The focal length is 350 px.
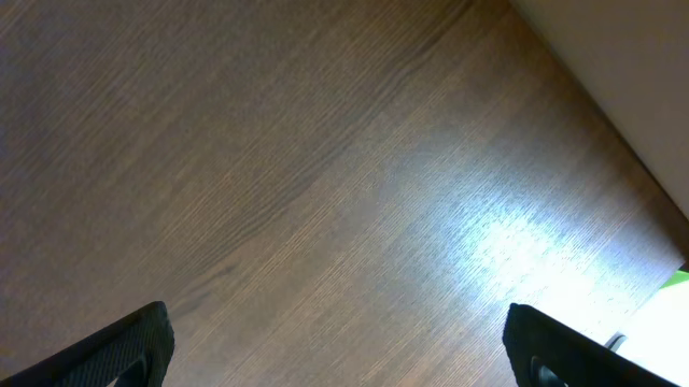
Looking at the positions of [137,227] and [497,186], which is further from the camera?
[497,186]

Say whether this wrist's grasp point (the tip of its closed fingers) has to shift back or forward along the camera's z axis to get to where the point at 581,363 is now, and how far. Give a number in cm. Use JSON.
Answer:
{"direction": "back", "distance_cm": 2.8}

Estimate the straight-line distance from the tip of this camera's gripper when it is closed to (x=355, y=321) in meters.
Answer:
0.285

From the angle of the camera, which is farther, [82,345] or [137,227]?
[137,227]

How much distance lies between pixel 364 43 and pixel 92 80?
0.803 feet

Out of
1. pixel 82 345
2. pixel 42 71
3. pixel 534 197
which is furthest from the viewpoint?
pixel 534 197

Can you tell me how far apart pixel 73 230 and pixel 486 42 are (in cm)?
42.9

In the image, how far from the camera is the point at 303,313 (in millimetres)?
353

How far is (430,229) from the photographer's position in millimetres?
358

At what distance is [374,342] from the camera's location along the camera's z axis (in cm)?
36.6

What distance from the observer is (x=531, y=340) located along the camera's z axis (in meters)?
0.083

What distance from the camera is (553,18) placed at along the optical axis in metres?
0.318

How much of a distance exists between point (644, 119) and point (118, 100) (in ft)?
1.576

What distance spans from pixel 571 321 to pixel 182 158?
0.450m

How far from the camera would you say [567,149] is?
1.204ft

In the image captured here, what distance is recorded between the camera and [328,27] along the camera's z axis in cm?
32.2

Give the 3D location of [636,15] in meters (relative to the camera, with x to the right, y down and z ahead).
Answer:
(0.215, -0.129, 0.252)

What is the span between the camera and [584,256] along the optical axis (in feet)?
1.261

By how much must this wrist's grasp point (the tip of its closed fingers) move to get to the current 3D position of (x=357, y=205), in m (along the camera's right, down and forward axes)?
(0.017, -0.021, 0.251)

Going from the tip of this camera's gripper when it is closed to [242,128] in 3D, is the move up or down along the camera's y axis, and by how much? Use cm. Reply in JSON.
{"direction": "up", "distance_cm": 9.4}

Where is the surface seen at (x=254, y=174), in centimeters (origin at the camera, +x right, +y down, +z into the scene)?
(-8.2, -1.7, 33.0)

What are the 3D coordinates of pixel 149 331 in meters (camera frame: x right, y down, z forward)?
(-0.046, 0.033, 0.083)

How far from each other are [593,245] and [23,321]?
58.2 cm

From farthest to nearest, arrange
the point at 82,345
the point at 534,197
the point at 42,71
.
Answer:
the point at 534,197, the point at 42,71, the point at 82,345

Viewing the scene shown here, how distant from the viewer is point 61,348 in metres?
0.328

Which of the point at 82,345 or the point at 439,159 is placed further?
the point at 439,159

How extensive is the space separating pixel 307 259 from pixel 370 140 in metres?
0.133
